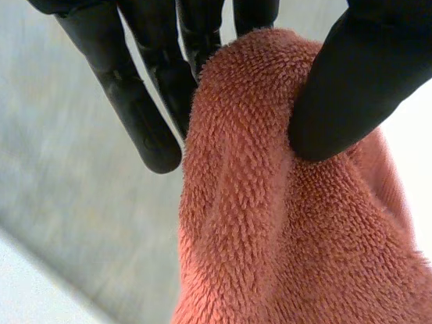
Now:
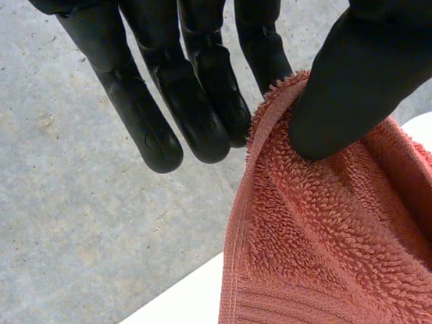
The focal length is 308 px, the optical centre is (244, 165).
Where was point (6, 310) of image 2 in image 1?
[135, 248]
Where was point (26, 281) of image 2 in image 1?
[144, 214]
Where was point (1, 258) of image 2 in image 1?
[112, 193]
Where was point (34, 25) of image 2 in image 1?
out of view
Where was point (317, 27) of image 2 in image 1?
out of view
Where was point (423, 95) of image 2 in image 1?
out of view
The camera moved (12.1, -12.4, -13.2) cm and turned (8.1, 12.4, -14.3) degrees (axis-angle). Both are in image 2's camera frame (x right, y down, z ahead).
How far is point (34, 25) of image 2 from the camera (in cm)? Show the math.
Same point in image 1: out of view, so can't triangulate
Estimated depth ≈ 56.2 cm
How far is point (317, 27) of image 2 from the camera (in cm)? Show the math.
Same point in image 1: out of view, so can't triangulate
Estimated depth ≈ 80.7 cm
